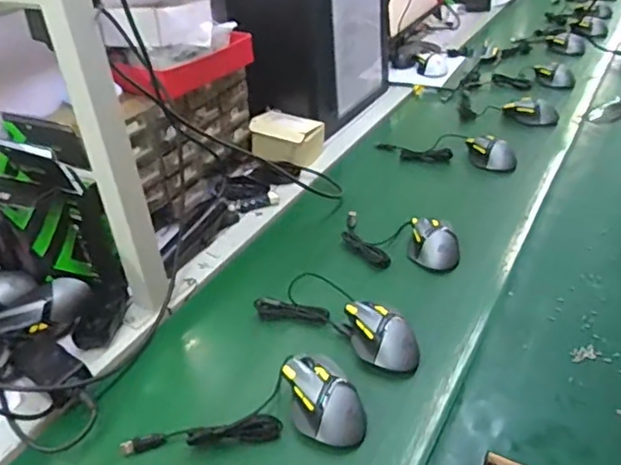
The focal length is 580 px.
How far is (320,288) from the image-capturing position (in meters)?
0.86

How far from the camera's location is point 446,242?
0.92 m

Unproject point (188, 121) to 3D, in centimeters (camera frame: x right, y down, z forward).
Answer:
(-21.9, -19.8, 104.0)

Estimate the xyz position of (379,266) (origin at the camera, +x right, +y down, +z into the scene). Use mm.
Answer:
(109, 55, 923)

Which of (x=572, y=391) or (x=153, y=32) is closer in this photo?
(x=572, y=391)

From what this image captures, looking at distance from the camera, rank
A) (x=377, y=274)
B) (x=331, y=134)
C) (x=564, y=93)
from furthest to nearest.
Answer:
(x=564, y=93)
(x=331, y=134)
(x=377, y=274)

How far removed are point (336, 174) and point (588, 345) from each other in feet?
2.05

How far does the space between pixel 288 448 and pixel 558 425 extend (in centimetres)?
29.8

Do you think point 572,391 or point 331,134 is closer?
point 572,391

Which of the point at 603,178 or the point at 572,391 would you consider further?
the point at 603,178

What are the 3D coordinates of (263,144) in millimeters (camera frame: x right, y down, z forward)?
(-96, -183, 1201)

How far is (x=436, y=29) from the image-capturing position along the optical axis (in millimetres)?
2257

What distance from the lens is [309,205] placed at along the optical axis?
1.07 meters

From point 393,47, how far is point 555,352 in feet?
4.27

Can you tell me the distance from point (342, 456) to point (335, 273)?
32.2cm

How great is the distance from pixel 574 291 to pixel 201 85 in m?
0.69

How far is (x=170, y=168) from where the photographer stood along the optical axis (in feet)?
3.21

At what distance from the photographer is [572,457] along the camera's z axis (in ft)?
2.00

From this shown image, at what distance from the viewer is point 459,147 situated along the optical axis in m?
1.28

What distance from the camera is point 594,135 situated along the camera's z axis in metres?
1.37

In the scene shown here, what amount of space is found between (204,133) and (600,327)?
0.72 metres

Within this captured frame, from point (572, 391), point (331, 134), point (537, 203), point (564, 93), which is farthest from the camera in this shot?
point (564, 93)

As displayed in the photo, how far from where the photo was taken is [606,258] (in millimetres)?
913
